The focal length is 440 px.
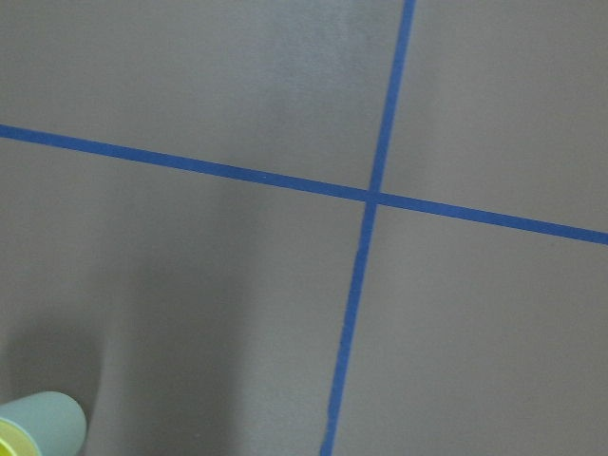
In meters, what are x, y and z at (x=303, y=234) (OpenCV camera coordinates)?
(-0.001, 0.007, 0.369)

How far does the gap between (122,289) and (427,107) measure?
30.0 centimetres

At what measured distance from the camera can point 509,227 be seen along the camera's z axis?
0.38 m

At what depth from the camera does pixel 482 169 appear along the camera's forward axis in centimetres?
38.2

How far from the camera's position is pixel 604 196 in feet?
1.27

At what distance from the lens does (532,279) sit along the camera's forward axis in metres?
0.38

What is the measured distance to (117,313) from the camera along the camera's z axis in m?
0.35

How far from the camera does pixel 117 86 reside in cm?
36.6

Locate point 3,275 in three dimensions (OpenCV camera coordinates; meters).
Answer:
(-0.242, 0.040, 0.351)

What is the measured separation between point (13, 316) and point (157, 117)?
19.8 cm

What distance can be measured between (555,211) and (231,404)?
322mm

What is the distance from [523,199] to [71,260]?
38.5 cm

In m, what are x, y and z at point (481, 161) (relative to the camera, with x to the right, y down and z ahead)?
(0.154, -0.056, 0.382)

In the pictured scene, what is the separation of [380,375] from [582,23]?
36.4 cm

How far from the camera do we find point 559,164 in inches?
15.21

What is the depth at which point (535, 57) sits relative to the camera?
0.39m

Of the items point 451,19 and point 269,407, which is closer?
point 269,407

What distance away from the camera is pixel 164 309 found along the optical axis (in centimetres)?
35.8

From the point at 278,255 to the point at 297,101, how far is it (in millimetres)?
132

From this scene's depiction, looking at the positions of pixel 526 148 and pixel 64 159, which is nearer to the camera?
pixel 64 159

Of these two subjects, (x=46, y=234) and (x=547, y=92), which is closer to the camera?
(x=46, y=234)
